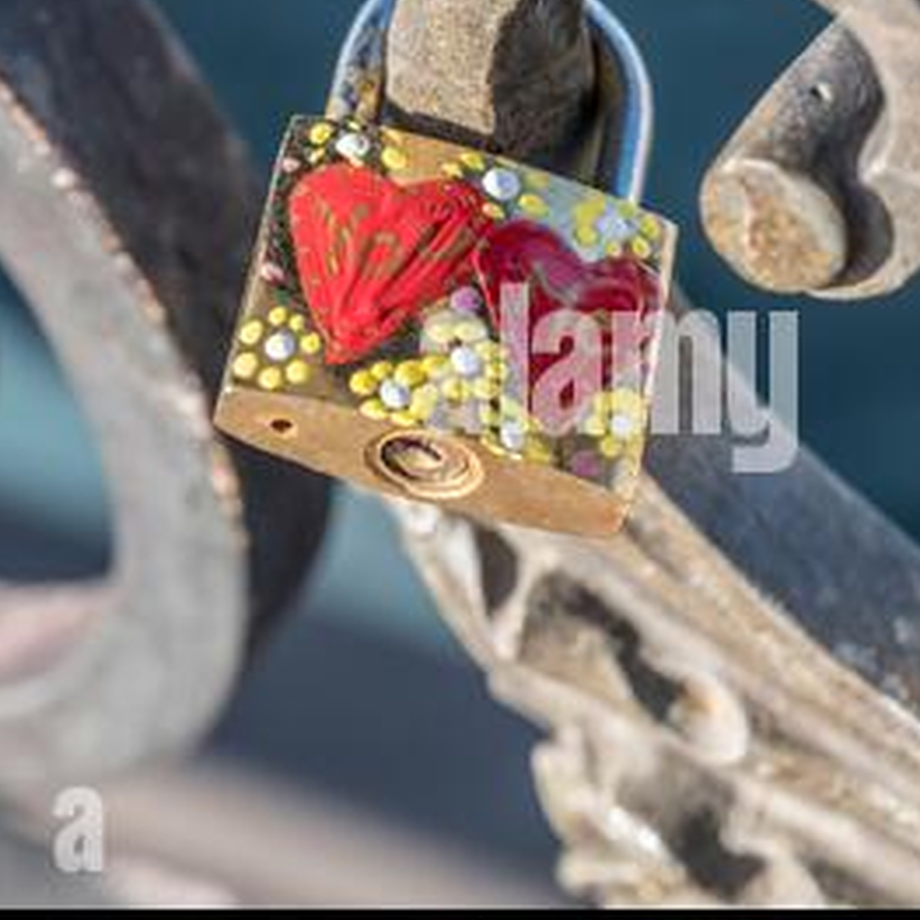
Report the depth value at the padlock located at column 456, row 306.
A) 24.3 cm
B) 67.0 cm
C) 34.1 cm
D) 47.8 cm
D
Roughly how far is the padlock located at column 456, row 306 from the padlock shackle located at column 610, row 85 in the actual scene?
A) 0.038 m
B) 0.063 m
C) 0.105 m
A
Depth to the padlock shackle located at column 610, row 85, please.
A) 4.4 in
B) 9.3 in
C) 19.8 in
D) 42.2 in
C
